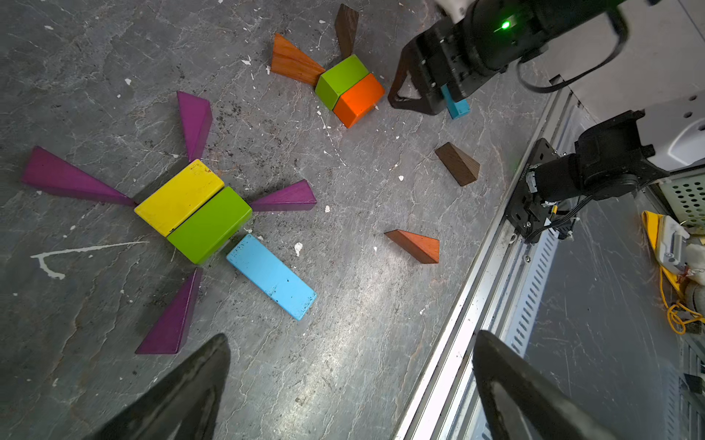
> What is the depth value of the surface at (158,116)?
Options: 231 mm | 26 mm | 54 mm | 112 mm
231 mm
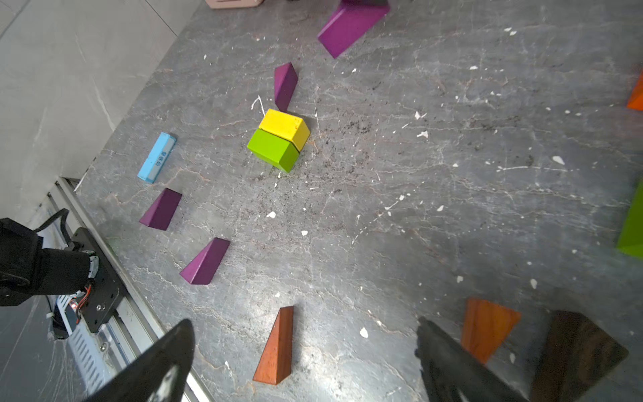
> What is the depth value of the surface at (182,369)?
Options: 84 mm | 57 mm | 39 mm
84 mm
